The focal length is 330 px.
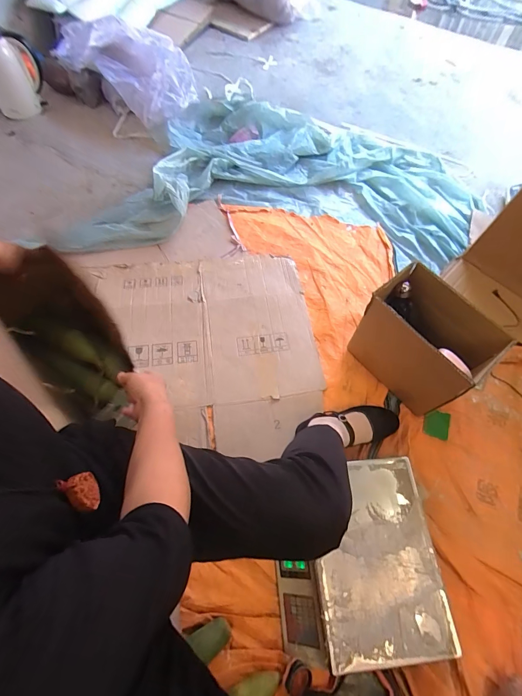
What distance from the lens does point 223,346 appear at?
0.93 metres

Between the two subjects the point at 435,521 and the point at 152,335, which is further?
the point at 152,335

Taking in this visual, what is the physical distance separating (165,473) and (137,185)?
3.993 ft

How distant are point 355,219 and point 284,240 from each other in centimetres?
28.2

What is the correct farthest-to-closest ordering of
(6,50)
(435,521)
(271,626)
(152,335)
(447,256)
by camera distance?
1. (6,50)
2. (447,256)
3. (152,335)
4. (435,521)
5. (271,626)

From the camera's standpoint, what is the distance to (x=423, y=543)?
649mm

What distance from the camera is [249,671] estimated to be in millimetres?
630

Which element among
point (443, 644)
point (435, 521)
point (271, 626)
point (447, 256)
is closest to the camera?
point (443, 644)

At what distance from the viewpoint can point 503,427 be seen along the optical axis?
34.32 inches

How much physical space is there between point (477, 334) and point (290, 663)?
75.1 centimetres

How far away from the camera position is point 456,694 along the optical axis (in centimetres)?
61.7

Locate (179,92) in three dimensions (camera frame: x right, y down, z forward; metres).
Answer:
(-0.328, -1.031, 1.349)

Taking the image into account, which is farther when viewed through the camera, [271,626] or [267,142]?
[267,142]

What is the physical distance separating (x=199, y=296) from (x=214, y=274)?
98 mm

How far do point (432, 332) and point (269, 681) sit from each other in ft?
2.58

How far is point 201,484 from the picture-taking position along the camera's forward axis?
42.4cm

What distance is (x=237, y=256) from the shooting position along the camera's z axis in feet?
3.56

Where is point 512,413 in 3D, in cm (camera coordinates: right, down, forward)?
(66.7, 17.4, 88.6)

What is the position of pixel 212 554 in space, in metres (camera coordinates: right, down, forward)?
(-0.066, 0.278, 0.451)

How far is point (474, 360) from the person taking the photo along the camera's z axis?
77.0 cm

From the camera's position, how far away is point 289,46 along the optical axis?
190.9cm

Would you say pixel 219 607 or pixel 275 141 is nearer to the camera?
pixel 219 607

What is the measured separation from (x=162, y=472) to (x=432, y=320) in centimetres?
71.9
